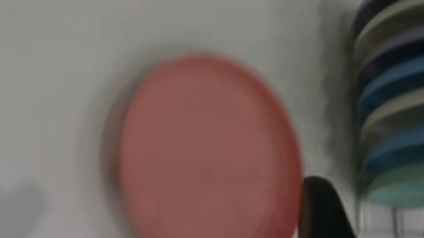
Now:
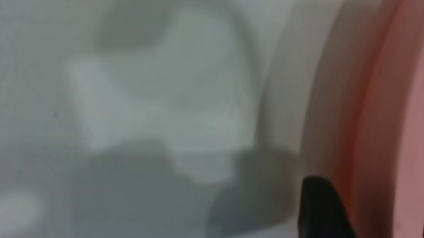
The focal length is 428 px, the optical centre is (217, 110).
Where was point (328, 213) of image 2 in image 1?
on the gripper
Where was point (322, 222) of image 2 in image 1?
on the gripper
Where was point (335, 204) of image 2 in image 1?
on the gripper
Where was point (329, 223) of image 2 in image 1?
on the gripper
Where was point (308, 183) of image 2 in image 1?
on the gripper
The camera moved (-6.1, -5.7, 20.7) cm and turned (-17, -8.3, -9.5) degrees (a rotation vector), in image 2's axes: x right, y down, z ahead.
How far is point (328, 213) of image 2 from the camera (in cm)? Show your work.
Same point in image 1: it moves with the camera, so can't triangulate
Depth by eye ≈ 10.3 cm
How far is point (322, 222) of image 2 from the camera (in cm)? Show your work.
Same point in image 1: it moves with the camera, so can't triangulate
Depth by eye ≈ 9.9 cm
